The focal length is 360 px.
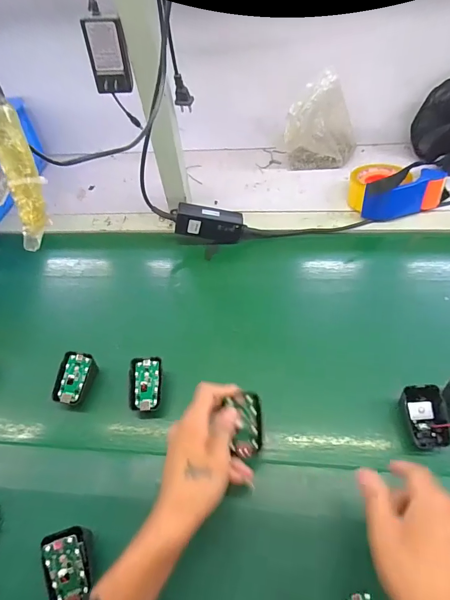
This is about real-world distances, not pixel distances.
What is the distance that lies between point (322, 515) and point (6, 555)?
353mm

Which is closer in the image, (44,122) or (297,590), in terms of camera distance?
(297,590)

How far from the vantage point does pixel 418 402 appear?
1.435 ft

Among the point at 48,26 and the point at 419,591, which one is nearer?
the point at 419,591

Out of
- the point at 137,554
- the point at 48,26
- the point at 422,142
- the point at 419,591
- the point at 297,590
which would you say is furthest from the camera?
the point at 48,26

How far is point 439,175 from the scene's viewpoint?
2.064ft

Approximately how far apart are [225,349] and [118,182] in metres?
0.454

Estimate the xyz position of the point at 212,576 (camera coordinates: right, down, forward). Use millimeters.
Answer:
(-13, 301, 393)

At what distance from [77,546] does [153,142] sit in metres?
0.531

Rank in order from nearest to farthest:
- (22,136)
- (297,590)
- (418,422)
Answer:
(22,136), (297,590), (418,422)

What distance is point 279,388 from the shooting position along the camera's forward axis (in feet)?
2.324

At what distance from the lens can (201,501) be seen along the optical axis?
12.71 inches

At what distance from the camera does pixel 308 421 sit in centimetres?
69.3

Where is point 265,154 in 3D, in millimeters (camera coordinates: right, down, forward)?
(93, -331, 824)

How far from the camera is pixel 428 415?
0.433m

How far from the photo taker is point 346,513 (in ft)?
1.344

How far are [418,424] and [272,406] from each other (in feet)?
1.009

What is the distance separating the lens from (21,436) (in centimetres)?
48.1

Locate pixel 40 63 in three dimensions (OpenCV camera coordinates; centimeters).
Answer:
(-42.8, -55.0, 84.1)

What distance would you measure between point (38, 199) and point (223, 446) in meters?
0.272

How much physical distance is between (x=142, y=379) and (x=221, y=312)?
269mm

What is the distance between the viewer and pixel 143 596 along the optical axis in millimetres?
300
